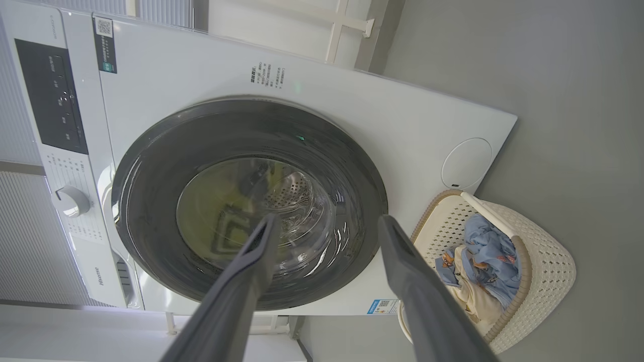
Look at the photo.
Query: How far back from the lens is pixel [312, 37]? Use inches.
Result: That's 42.7in.
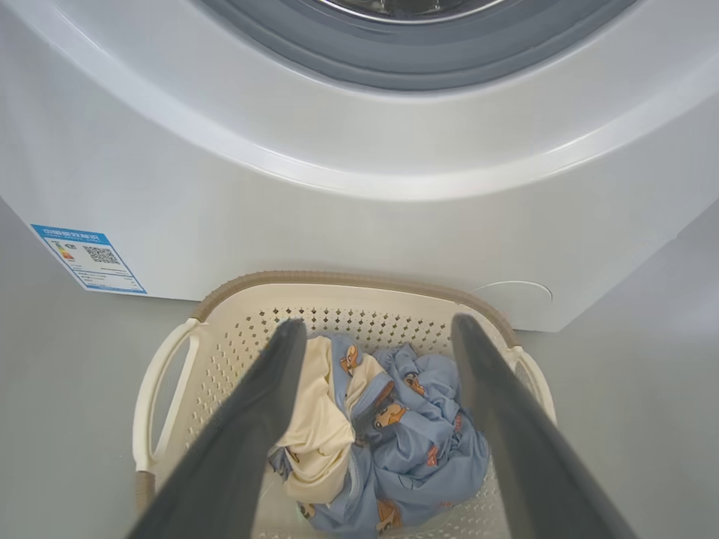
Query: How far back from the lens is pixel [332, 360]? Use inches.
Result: That's 12.6in.
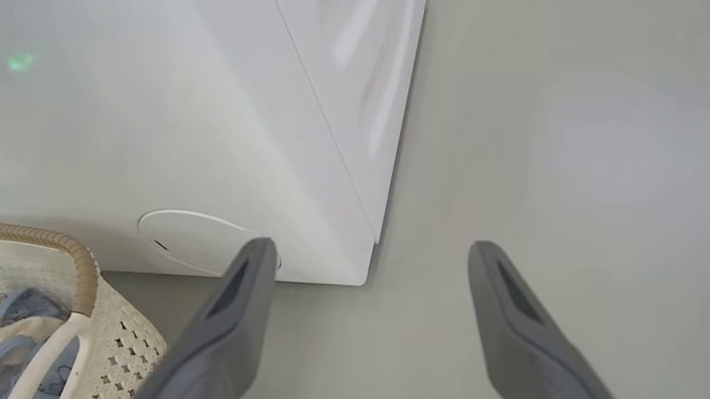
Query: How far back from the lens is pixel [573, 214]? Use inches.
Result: That's 14.8in.
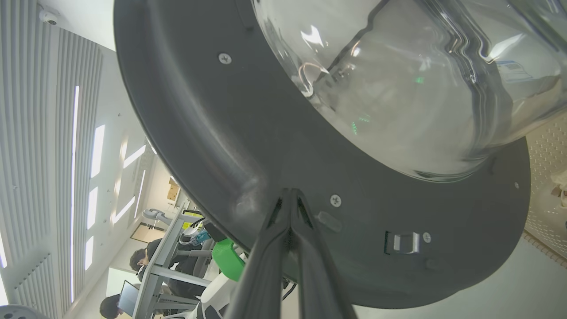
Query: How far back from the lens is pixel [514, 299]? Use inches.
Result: That's 14.1in.
